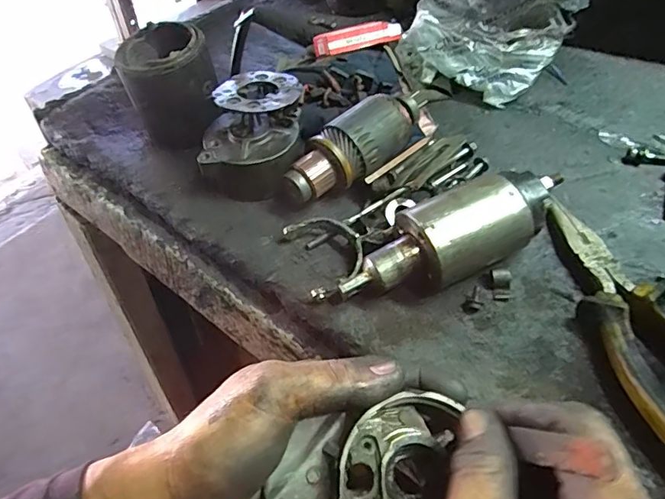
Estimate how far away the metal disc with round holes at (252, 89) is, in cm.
40.4
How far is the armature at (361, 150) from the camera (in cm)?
40.1
